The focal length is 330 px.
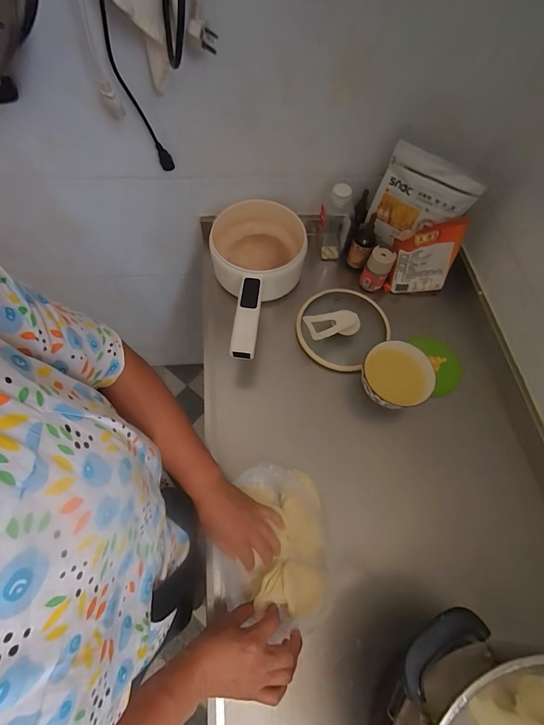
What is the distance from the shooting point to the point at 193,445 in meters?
0.427

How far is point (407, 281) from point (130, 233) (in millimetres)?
669

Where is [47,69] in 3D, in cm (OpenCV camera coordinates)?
(-35.5, -46.5, 51.8)

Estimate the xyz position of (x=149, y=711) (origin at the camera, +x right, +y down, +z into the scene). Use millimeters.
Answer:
(-123, 350, 328)

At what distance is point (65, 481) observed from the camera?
207 millimetres

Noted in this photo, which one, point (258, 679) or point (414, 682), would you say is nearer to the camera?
point (414, 682)

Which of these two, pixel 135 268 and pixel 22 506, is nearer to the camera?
pixel 22 506

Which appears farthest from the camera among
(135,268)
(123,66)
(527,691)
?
(135,268)

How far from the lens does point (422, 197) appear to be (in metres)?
0.614

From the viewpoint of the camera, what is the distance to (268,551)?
0.486 m

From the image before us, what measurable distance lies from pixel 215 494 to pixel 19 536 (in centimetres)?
28.1

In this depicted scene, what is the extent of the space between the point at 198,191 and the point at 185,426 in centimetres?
53.0

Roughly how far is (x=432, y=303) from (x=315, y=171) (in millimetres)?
390

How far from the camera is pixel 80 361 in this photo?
0.964ft

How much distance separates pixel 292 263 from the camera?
2.104 ft

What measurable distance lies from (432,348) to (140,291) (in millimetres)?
791

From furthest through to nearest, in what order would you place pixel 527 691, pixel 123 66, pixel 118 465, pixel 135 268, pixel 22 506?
pixel 135 268 → pixel 123 66 → pixel 527 691 → pixel 118 465 → pixel 22 506

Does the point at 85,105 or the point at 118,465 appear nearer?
the point at 118,465

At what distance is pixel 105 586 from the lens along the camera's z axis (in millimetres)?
230

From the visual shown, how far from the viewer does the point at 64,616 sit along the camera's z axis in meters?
0.196

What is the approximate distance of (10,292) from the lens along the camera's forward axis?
23.1 centimetres

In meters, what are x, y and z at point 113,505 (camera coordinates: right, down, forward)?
(-0.113, 0.103, 0.233)

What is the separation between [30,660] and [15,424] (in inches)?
4.97
